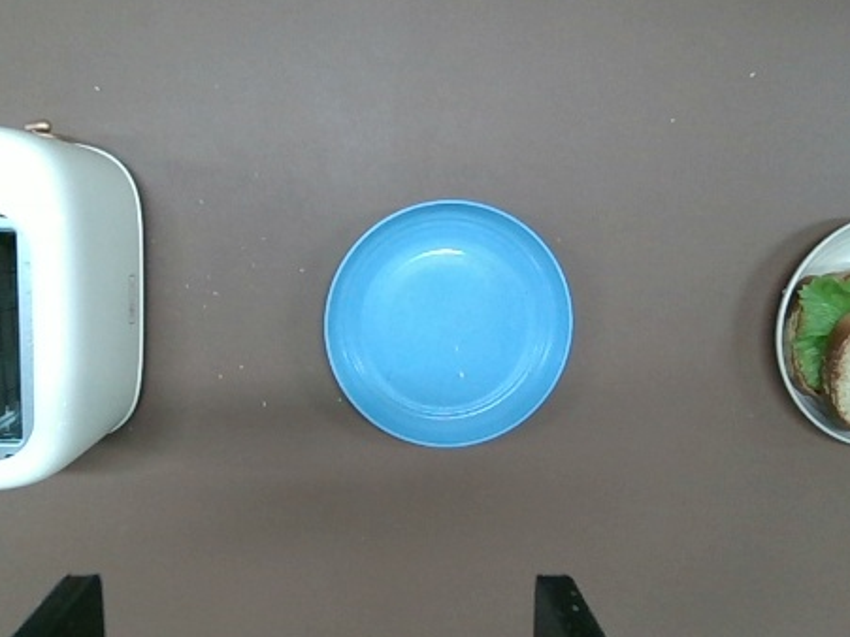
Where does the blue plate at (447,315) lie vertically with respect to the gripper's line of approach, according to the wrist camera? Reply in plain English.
The blue plate at (447,315) is 2.2 centimeters up.
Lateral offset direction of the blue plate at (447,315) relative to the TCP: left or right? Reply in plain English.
It's right for the blue plate at (447,315).
